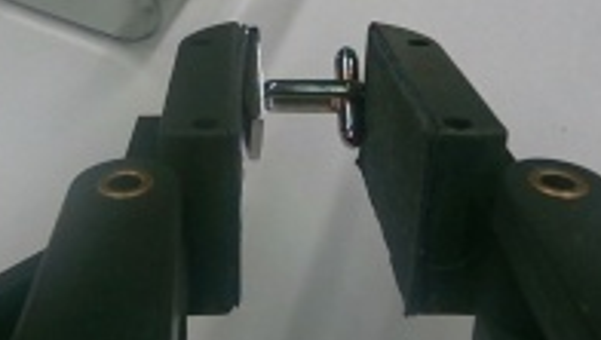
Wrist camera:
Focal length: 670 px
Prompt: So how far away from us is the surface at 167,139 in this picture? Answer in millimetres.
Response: 78 mm

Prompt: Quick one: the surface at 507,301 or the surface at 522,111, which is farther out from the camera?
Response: The surface at 522,111

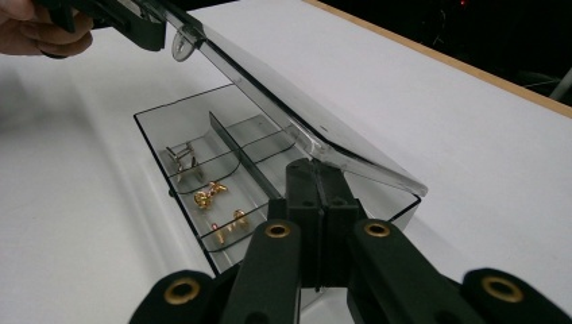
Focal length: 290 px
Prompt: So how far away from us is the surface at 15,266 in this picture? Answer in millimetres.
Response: 189 mm

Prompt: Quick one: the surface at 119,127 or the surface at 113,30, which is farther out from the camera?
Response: The surface at 113,30

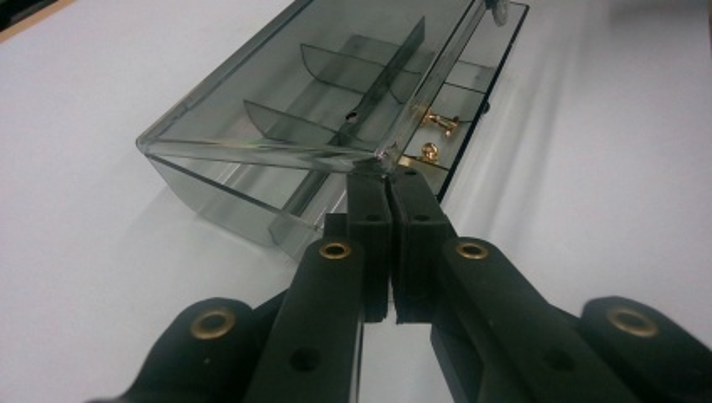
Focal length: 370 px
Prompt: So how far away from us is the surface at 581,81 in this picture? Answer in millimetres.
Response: 235 mm

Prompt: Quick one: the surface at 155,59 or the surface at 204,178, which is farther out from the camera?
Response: The surface at 155,59

